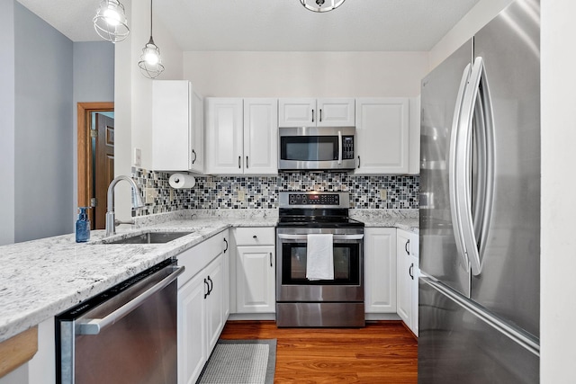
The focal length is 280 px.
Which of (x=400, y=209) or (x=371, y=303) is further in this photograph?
(x=400, y=209)

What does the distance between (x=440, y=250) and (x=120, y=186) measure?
6.79 ft

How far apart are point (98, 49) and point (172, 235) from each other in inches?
91.8

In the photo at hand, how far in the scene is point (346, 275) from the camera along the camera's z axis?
2.44 metres

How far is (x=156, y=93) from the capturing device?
2.33 meters

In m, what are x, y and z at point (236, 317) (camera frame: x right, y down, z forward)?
(-0.46, 1.13, 2.54)

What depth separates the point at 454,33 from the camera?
8.28 ft

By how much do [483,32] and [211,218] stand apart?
256 centimetres

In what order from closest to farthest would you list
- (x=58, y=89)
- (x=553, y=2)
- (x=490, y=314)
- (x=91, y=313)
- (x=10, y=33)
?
(x=553, y=2) → (x=91, y=313) → (x=490, y=314) → (x=10, y=33) → (x=58, y=89)

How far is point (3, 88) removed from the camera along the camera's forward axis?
2326 mm

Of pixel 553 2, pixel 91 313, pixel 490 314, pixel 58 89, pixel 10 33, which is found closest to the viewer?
pixel 553 2

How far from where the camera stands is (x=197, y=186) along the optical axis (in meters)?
3.00

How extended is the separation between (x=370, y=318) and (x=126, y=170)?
233 cm

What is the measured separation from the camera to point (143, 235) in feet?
6.22

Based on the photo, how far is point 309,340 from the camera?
7.28 feet

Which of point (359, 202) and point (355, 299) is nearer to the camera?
point (355, 299)

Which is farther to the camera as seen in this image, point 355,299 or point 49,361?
point 355,299

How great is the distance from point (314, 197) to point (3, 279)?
243cm

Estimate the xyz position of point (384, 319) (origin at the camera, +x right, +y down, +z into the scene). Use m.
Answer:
(0.86, 1.14, 2.53)

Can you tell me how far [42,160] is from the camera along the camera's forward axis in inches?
102

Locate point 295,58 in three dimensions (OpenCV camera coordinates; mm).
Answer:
(81, -1410, 2998)

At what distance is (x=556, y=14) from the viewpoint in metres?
0.54

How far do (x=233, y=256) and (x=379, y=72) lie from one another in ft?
7.89
